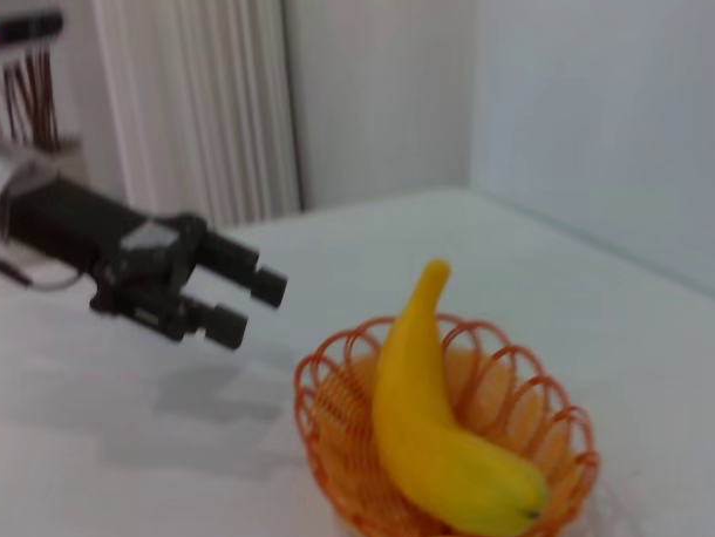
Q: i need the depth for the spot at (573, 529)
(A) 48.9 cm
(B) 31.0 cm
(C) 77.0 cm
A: (B) 31.0 cm
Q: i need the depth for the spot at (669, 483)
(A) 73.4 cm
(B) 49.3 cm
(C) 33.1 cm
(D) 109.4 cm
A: (C) 33.1 cm
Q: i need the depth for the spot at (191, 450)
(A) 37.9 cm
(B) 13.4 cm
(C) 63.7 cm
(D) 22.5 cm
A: (A) 37.9 cm
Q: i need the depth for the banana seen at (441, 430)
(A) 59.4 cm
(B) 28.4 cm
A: (B) 28.4 cm
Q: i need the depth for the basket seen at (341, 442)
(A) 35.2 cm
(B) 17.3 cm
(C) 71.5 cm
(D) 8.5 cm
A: (A) 35.2 cm
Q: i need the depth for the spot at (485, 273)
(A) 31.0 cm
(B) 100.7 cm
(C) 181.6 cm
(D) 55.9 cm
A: (D) 55.9 cm
